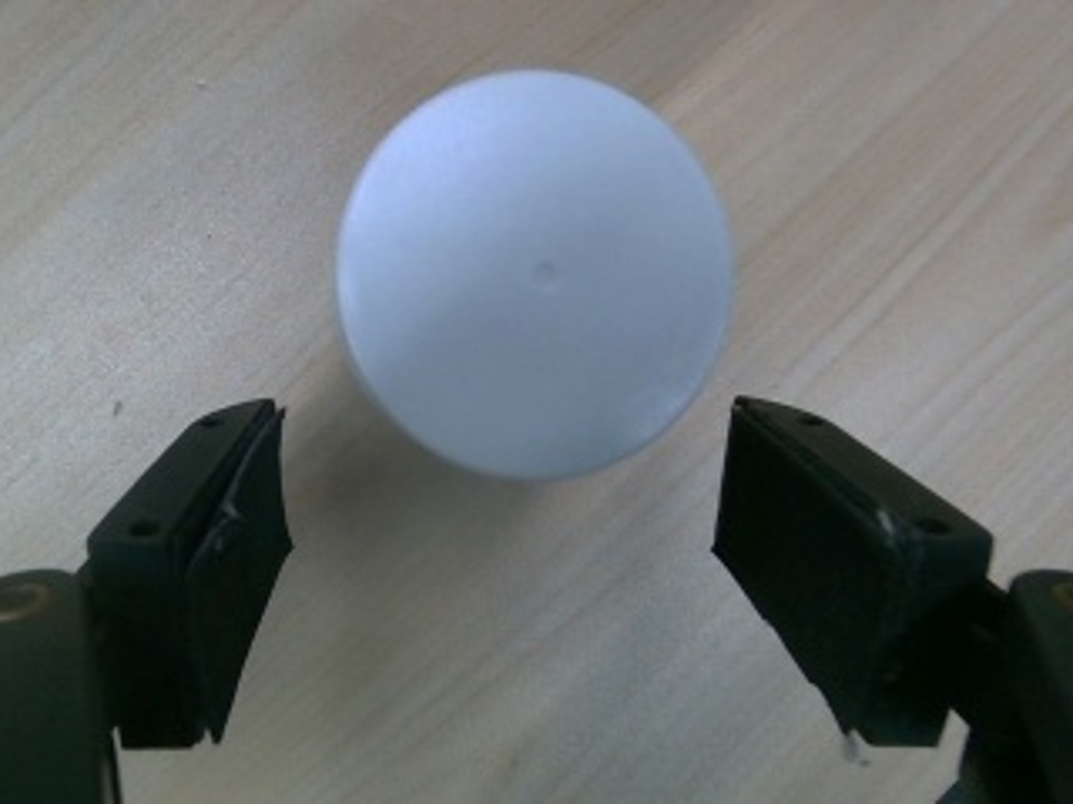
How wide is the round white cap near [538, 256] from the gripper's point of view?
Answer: I'd put it at 4.0 centimeters.
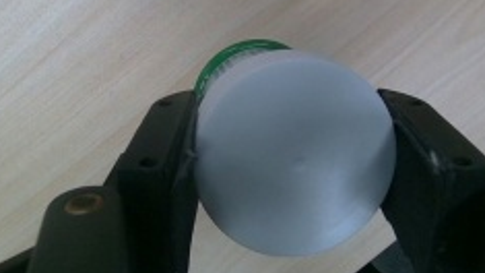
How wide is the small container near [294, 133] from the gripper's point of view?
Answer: I'd put it at 4.0 centimeters.
